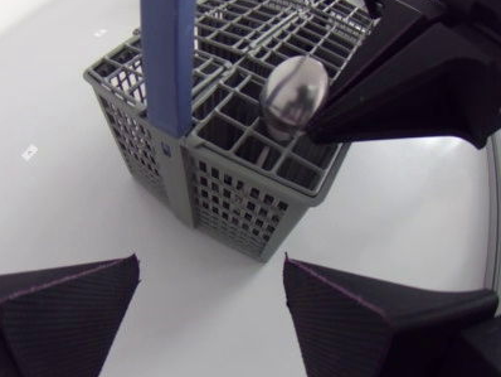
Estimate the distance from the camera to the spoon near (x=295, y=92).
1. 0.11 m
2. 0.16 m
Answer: 1
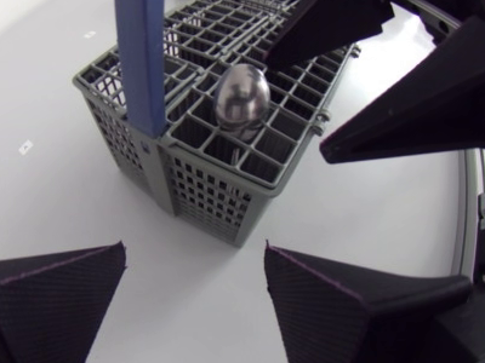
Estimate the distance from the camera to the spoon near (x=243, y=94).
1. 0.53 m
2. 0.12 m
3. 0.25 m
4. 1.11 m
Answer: 2
